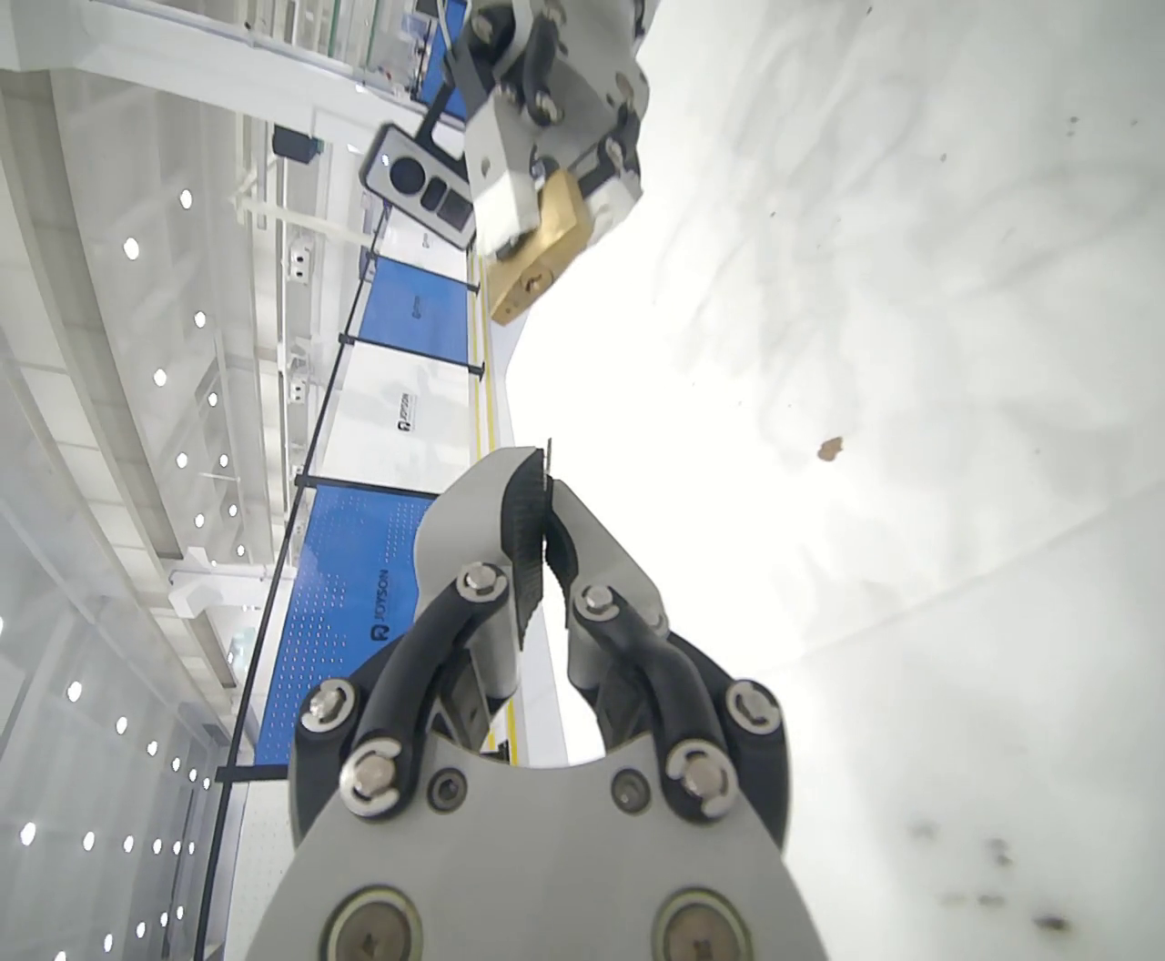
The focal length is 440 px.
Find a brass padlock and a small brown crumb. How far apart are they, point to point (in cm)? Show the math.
Brass padlock: at (532, 259), depth ≈ 13.4 cm
Small brown crumb: at (828, 449), depth ≈ 22.3 cm
Offset in the image plane ≈ 15.9 cm
Depth offset = 22.3 - 13.4 = 8.9 cm
Straight-line distance = sqrt(offset in the image plane^2 + depth offset^2) = sqrt(15.9^2 + 8.9^2) = 18.2 cm
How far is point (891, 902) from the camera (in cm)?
15.7
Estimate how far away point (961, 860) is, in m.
0.141
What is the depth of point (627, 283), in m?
0.445
